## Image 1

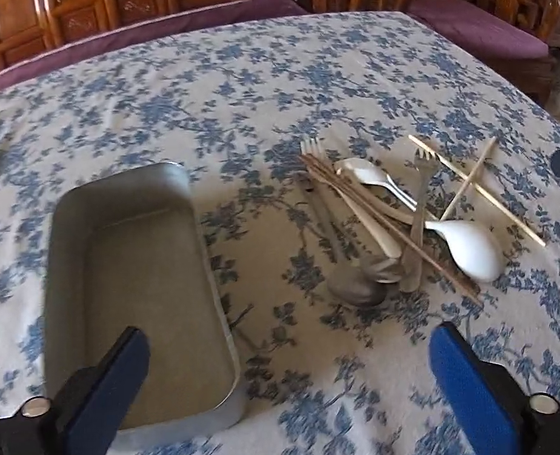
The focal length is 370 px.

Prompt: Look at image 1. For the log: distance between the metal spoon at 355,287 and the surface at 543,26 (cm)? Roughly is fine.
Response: 140cm

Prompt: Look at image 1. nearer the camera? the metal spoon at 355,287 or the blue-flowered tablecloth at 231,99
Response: the metal spoon

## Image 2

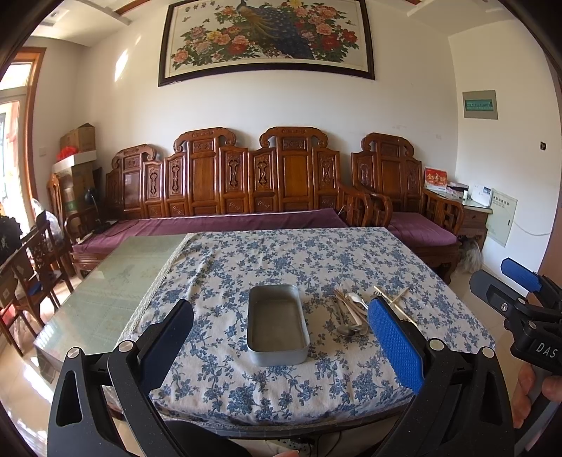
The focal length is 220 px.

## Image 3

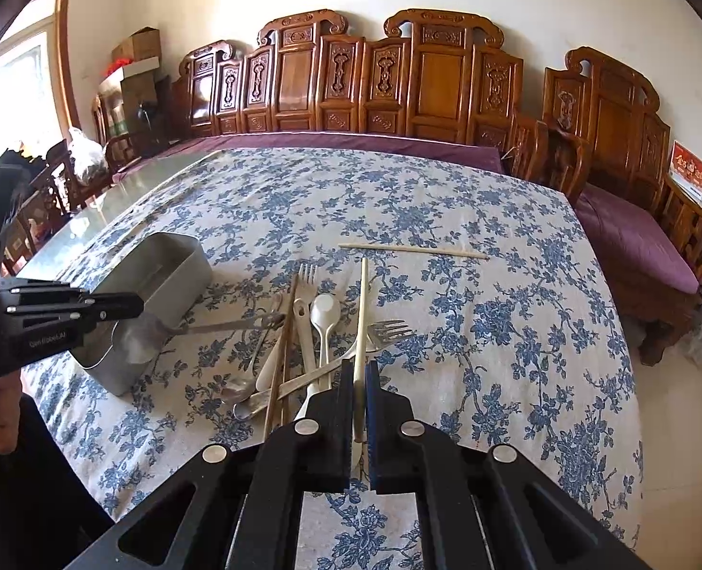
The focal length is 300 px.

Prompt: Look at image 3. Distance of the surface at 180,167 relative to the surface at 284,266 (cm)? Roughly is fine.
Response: 67cm

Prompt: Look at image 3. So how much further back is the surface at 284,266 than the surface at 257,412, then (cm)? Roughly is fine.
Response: 14cm

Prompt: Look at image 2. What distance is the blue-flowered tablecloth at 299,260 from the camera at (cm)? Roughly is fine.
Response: 76cm

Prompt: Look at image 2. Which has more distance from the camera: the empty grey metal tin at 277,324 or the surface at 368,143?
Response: the surface at 368,143

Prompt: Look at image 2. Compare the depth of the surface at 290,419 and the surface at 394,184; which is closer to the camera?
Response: the surface at 290,419

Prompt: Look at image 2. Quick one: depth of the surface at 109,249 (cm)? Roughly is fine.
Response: 109cm

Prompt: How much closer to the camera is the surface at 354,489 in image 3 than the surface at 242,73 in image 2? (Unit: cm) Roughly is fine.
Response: 114cm

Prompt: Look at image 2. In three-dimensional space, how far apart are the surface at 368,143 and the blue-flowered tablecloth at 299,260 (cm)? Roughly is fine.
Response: 133cm

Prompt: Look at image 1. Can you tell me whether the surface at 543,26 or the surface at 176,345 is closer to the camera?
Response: the surface at 176,345

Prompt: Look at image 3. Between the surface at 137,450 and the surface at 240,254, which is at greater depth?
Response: the surface at 240,254

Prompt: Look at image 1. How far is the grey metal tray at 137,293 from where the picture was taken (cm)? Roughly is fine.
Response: 28cm

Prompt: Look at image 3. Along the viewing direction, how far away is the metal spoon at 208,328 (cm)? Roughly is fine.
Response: 29cm

